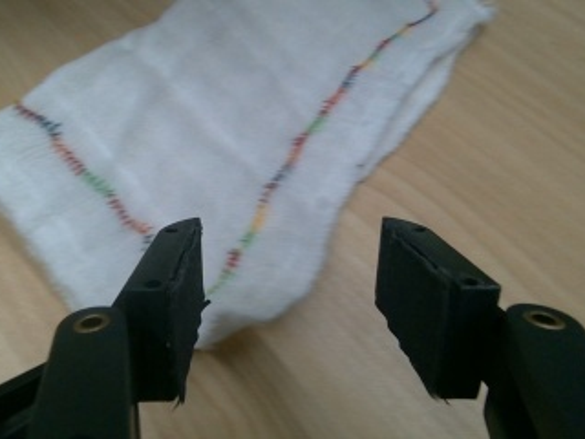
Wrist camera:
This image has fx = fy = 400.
- Give the depth of the cloth located at (218, 117) relative to the camera. Give it in cm.
- That's 17.9 cm.
- Which of point (536, 218) and point (355, 326) is the camera farther from?
- Point (536, 218) is the more distant one.
- Please tell me the depth of point (470, 240) as seen from the camera. Give it in cm.
- Somewhere near 18.1 cm.
- Point (410, 156) — depth? Give it in cm.
- Maybe 19.8 cm.
- distance camera point (434, 205)
Give it in cm.
- Roughly 18.6 cm.
- What distance separates the cloth located at (218, 117) from point (536, 218)? Give it in cm.
- About 15.5 cm, straight-line.
- Depth to point (452, 196), please. Give it in cm.
- 19.1 cm or so.
- Kindly provide the distance between point (452, 196) and point (17, 57). Give it in cm.
- roughly 21.8 cm
